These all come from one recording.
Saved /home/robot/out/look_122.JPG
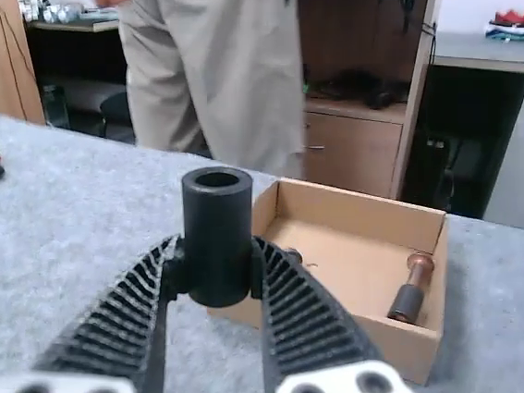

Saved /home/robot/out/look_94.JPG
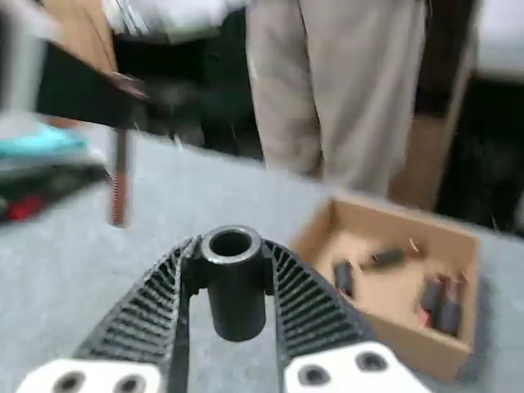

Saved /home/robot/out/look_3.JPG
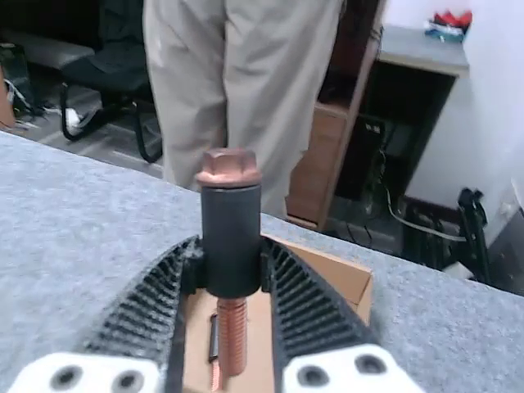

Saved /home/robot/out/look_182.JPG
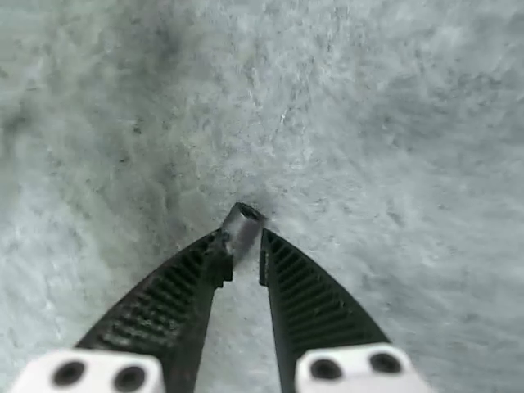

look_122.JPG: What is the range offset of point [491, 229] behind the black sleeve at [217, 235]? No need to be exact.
Point [491, 229] sits 0.29 m further back.
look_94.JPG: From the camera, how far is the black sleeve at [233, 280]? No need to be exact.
That's 0.12 m.
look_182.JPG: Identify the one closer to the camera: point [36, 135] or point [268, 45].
Point [268, 45] sits closer.
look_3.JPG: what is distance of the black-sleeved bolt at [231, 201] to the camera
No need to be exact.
That's 0.11 m.
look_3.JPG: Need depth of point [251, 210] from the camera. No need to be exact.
Around 0.12 m.
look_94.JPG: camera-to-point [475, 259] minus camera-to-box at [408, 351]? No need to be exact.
About 0.06 m.
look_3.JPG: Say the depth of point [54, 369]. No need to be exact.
0.07 m, roughly.
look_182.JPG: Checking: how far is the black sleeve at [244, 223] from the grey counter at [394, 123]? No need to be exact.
They're about 0.09 m apart.
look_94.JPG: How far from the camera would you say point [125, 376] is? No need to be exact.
It's 0.07 m away.
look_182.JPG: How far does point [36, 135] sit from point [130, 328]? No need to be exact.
That's roughly 0.17 m.
